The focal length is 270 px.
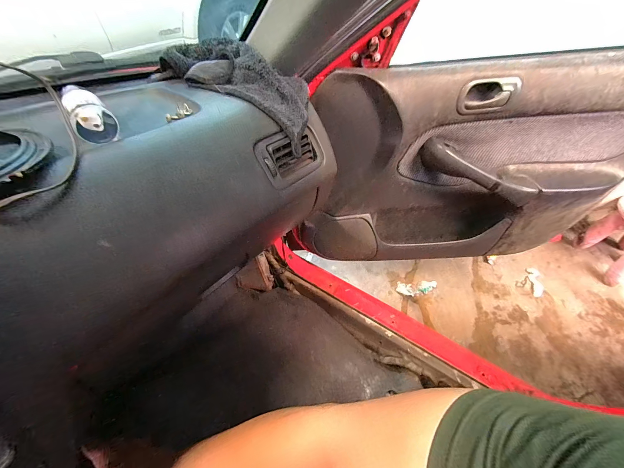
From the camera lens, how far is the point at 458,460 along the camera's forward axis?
0.173 m

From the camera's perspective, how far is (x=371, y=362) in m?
0.775

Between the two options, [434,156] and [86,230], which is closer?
[86,230]

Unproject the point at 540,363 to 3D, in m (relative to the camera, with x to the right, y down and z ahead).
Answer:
(0.782, 0.445, 0.933)

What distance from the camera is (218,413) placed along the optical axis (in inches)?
24.84

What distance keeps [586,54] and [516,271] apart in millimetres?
903

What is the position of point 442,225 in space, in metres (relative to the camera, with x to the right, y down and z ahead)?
(0.401, -0.026, 0.832)

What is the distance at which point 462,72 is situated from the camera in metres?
0.545

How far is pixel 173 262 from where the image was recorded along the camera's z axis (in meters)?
0.313

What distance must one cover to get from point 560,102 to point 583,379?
899 mm

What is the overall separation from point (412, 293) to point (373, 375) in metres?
0.477

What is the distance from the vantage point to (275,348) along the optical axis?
2.474ft

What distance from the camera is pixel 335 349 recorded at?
77.6 centimetres

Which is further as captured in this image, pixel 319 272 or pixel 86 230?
pixel 319 272

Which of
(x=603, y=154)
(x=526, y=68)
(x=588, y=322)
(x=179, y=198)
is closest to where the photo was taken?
(x=179, y=198)

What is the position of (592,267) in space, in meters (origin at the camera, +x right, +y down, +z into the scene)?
(1.234, 0.148, 1.198)

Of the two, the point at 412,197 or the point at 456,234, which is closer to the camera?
the point at 412,197

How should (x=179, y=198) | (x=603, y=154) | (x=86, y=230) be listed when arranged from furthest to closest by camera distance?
(x=603, y=154), (x=179, y=198), (x=86, y=230)

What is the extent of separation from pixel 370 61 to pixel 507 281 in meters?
1.089

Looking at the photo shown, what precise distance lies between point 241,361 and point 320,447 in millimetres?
514

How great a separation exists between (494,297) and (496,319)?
0.100 metres

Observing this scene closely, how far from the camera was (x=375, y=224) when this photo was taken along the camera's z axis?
2.706ft

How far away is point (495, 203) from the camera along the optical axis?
720 mm
